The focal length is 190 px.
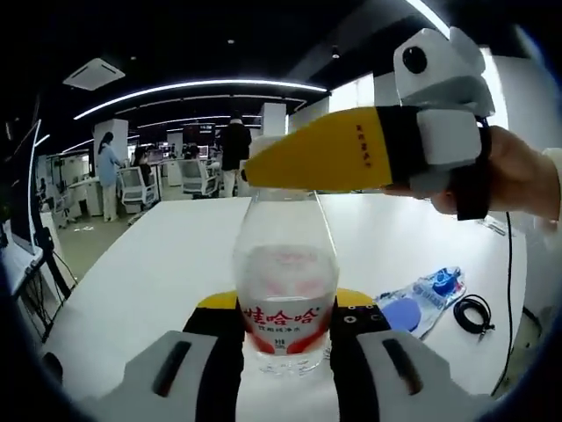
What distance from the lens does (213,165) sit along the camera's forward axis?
298.6 cm

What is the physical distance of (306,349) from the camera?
3.18 inches

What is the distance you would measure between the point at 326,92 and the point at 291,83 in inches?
48.70

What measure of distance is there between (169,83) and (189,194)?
2749mm

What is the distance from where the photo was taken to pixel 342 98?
373.0 cm

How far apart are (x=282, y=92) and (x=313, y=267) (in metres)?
5.84

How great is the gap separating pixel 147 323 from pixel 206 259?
233 millimetres

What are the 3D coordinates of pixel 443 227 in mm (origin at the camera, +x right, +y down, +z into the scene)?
(750, 88, 651)

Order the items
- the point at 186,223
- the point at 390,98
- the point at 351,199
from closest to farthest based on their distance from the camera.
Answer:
the point at 186,223, the point at 351,199, the point at 390,98

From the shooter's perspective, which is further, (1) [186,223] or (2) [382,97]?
(2) [382,97]

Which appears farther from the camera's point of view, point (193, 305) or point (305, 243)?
point (193, 305)

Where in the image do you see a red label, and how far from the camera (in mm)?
[285,294], 72 mm

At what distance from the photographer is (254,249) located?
0.251 feet

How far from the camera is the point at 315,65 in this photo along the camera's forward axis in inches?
116.64

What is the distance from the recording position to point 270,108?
5.51 metres

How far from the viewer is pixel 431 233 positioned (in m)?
0.59

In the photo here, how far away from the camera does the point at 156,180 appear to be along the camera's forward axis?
2.85 meters

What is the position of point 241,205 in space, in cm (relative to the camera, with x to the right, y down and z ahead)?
(-21.4, -1.7, 85.1)
